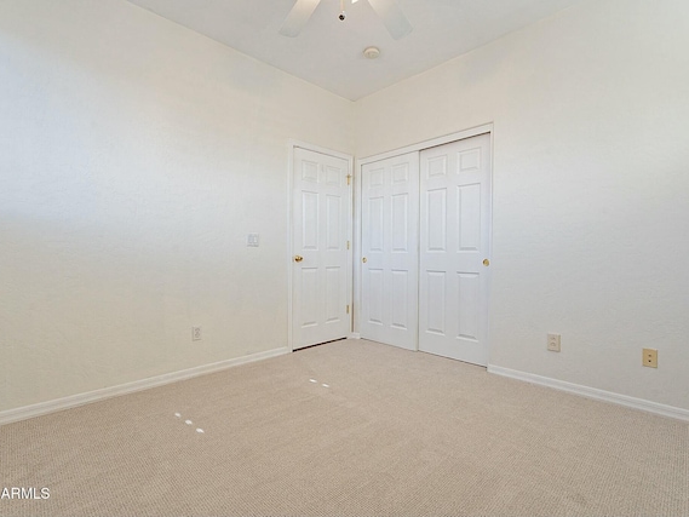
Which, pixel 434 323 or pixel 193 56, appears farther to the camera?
pixel 434 323

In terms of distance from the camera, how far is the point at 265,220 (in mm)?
3210

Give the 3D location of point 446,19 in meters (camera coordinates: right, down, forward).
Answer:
(0.75, -1.76, 2.54)

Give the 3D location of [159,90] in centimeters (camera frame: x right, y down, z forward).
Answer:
(-137, -125, 258)

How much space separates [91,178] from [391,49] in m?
2.50

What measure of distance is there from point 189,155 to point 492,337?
2.83m

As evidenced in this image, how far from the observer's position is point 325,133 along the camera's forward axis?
3.69m

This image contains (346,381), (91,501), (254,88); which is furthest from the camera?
(254,88)

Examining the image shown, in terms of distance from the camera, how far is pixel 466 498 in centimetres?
135

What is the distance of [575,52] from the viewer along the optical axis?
2380mm

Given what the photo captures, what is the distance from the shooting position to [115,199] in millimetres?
2380

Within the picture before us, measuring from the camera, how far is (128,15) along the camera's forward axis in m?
2.42

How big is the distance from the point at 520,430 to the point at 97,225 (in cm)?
287

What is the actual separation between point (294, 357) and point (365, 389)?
3.17 ft

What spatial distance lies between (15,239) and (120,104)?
108cm

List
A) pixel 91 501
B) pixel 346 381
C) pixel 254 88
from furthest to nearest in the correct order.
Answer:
pixel 254 88 > pixel 346 381 > pixel 91 501

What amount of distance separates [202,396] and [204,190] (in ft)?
5.15

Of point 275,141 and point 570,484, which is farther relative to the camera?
point 275,141

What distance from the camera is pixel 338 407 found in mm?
2161

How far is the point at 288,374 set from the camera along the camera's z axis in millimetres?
2756

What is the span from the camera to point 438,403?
2.20 meters

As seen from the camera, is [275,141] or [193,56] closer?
[193,56]

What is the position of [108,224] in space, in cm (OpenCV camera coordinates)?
(-159, -23, 235)
